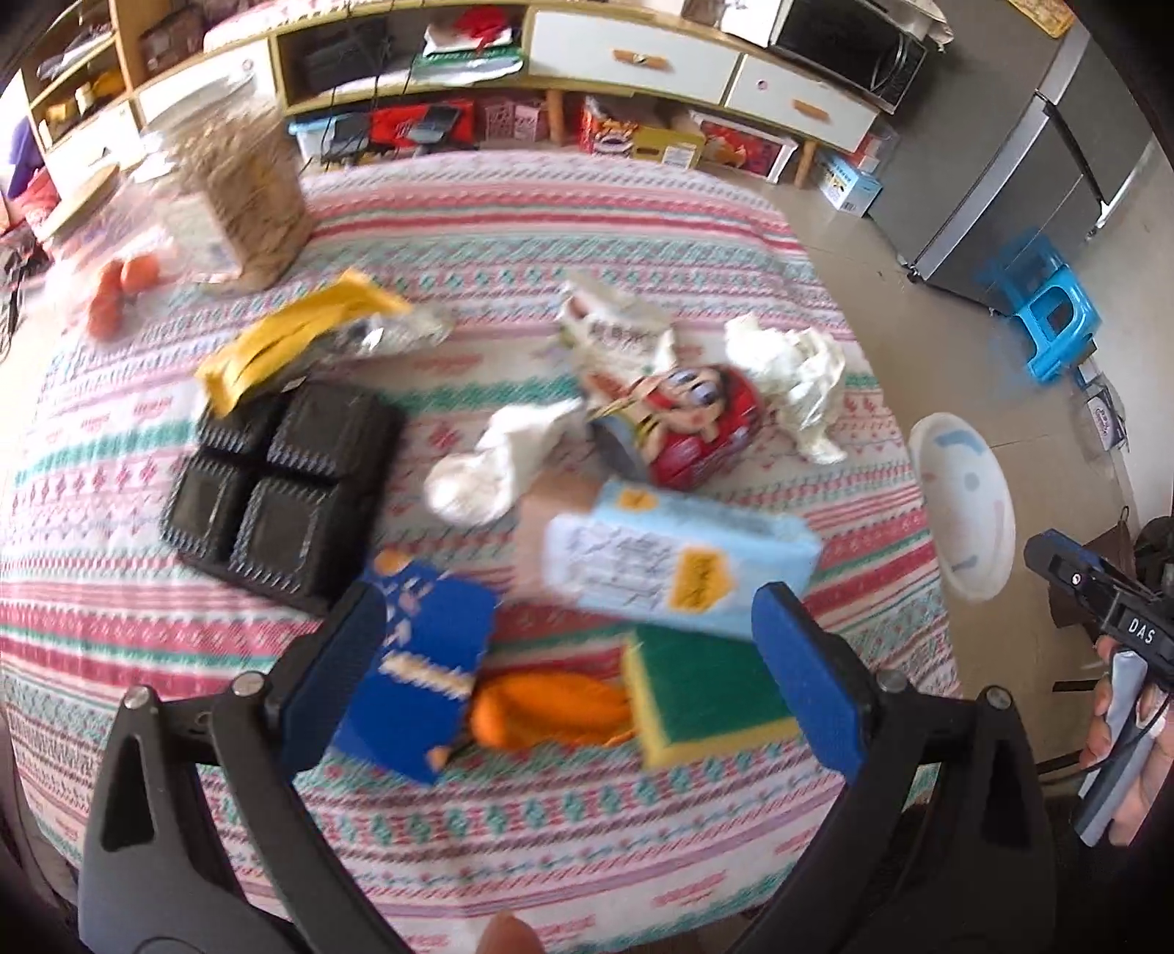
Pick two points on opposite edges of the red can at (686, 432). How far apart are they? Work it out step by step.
Actual size ≈ 5.5 cm
Opposite edges: (643, 377), (714, 468)
Apparent size = √((714 - 643)² + (468 - 377)²) = 115 px
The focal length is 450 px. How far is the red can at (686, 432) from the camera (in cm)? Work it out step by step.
Depth = focal length · actual size / apparent size = 450 · 5.5 / 115 = 21.5 cm
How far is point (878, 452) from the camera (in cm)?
27.7
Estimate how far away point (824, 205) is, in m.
1.064
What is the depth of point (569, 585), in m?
0.170
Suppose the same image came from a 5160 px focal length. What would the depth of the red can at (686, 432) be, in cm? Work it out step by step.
Depth = focal length · actual size / apparent size = 5160 · 5.5 / 115 = 246.8 cm
